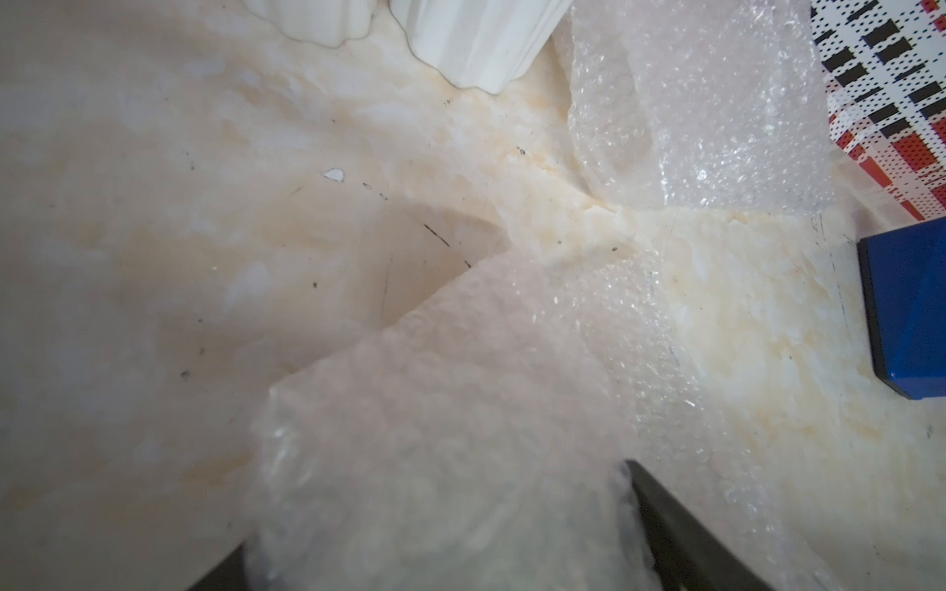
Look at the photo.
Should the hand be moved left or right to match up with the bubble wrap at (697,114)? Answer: Right
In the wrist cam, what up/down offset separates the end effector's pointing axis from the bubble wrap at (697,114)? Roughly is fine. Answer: 88 millimeters up
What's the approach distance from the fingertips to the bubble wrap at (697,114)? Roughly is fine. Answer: 121 millimeters
